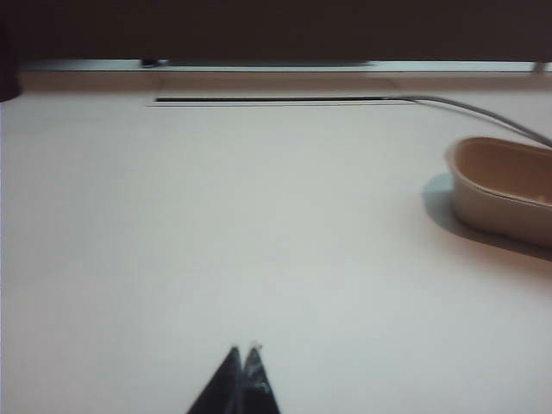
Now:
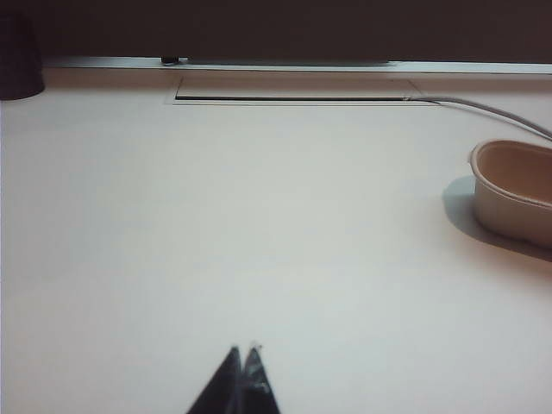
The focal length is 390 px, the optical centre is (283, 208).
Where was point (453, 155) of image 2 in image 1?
[431, 153]
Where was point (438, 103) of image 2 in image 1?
[417, 101]
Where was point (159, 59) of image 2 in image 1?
[138, 61]
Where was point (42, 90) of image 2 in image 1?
[19, 94]
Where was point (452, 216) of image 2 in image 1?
[431, 213]
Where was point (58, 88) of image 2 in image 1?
[35, 91]
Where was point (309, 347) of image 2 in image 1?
[294, 344]
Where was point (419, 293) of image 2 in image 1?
[400, 288]
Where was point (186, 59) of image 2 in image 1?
[166, 61]
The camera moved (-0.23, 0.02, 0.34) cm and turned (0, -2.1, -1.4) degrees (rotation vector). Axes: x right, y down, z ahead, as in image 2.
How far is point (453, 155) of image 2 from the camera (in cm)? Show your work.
Same point in image 1: (431, 153)
Lens distortion: small
Without the rotation = (431, 153) rotated by (0, 2.1, 1.4) degrees = (449, 156)
Parallax in x = 449 - 453 = -4 px, too small to triangulate
Depth ≈ 43.8 cm
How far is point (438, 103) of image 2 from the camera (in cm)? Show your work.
Same point in image 1: (417, 101)
Lens distortion: small
Without the rotation = (417, 101) rotated by (0, 2.1, 1.4) degrees = (436, 103)
Parallax in x = 436 - 438 = -2 px, too small to triangulate
Depth ≈ 56.3 cm
